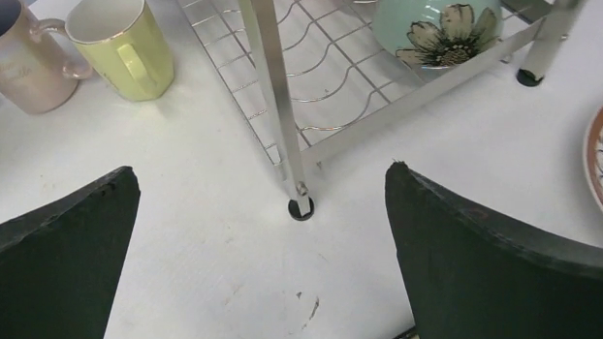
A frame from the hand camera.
Question: To group a napkin with the yellow-green mug, which side of the photo, right or left, should it be placed on?
Options: left | right
Answer: left

Question: The yellow-green mug gets reached by a sideways scan starting at the image centre if the scan goes which way, right or left?
Options: left | right
Answer: left

